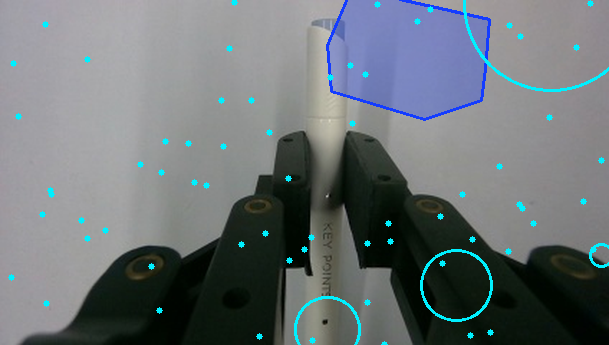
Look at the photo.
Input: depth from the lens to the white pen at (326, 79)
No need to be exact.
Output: Approximately 0.10 m.
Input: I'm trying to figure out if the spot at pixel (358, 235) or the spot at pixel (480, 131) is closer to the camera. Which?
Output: It's the spot at pixel (358, 235).
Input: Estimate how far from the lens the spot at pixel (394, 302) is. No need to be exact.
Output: It's roughly 0.14 m from the lens.
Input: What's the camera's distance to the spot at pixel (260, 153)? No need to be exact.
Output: Looks like 0.15 m.
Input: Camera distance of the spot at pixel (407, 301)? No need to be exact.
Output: The spot at pixel (407, 301) sits about 0.08 m away.
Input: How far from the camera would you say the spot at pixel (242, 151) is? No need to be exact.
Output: Roughly 0.15 m.
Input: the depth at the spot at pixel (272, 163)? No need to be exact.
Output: About 0.15 m.
